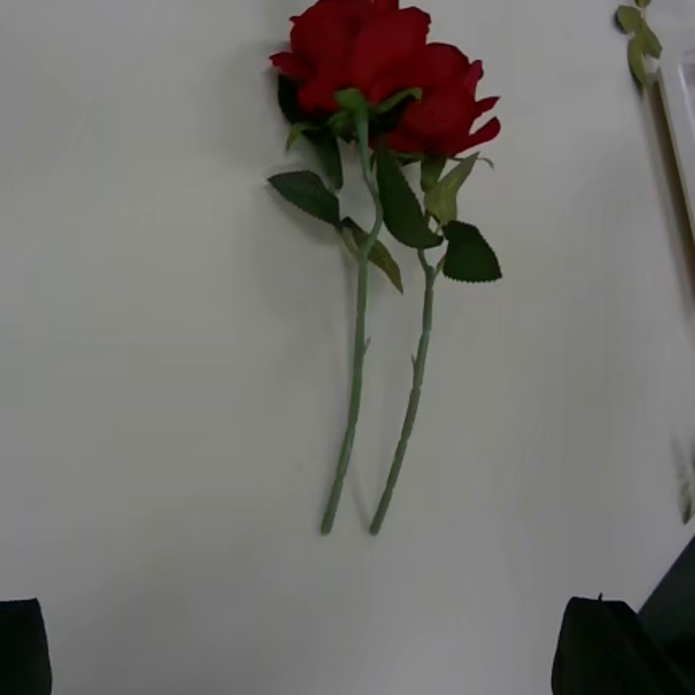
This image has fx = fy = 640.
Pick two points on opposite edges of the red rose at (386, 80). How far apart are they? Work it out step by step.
Real size ≈ 12.4 cm
Edge pixels: (308, 9), (462, 149)
Size in the image = √((462 − 308)² + (149 − 9)²) = 208 px
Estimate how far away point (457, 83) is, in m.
0.38
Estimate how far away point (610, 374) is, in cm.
60.3
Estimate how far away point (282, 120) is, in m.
0.38
